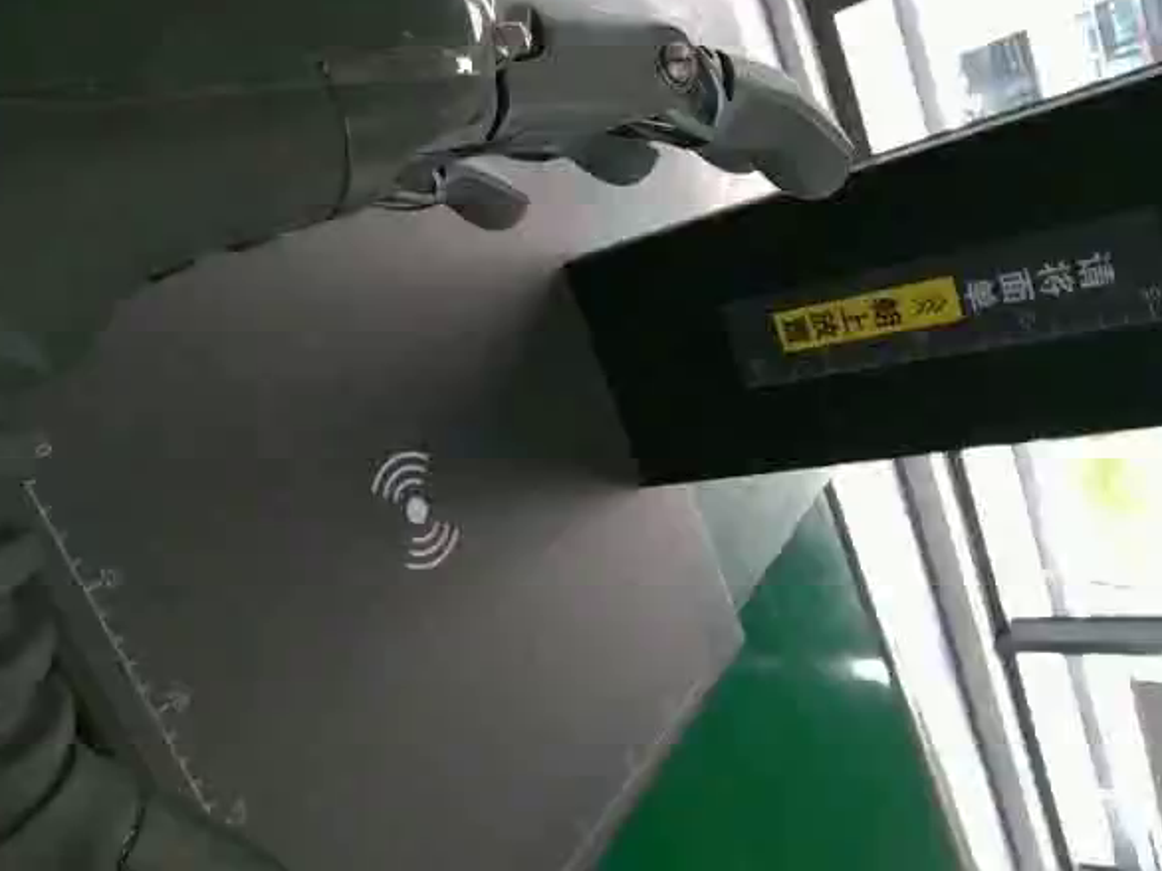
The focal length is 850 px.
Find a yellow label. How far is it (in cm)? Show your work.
Pixel: (911, 306)
Opposite edges: (777, 333), (958, 298)
Apparent span = sqrt((958 - 777)^2 + (333 - 298)^2) = 184 px
Physical span: about 8.9 cm
Distance from the camera = focal length * physical span / apparent span = 850 * 8.9 / 184 = 41.1 cm
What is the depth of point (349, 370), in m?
0.361
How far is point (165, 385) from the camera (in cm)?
29.5
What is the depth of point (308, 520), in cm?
33.1
